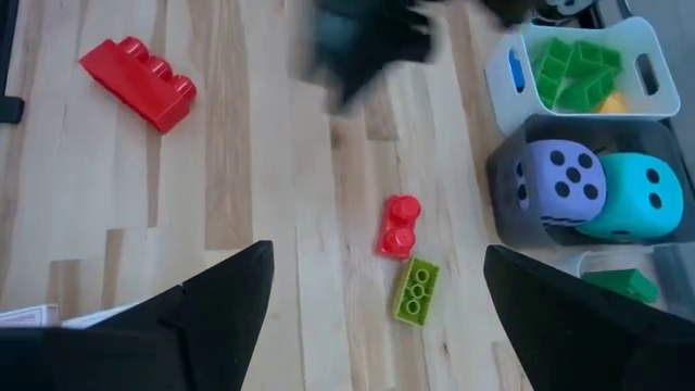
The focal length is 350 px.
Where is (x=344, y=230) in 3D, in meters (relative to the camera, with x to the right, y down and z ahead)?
(-0.004, 0.036, 0.376)

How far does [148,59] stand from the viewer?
1.183 feet

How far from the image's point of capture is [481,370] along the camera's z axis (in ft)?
1.198

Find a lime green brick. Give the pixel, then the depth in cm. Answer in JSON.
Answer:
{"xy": [418, 290], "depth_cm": 35.9}

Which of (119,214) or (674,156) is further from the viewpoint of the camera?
(674,156)

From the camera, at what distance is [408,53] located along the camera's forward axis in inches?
9.13

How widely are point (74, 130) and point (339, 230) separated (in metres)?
0.283

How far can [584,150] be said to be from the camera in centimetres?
36.2

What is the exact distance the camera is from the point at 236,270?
0.083 m

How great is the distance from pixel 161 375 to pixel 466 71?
492mm

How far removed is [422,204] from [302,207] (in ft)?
0.449

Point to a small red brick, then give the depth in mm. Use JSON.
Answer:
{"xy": [401, 226], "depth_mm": 357}

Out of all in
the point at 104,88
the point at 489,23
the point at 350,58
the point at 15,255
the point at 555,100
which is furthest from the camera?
the point at 489,23

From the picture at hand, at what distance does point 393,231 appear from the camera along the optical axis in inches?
13.84

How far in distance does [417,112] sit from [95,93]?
35.5cm

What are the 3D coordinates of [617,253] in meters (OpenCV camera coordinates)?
(0.335, 0.070, 0.435)

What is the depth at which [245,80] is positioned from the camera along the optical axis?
1.310 feet

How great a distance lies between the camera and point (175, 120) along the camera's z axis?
0.364 m

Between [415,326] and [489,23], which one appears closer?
[415,326]
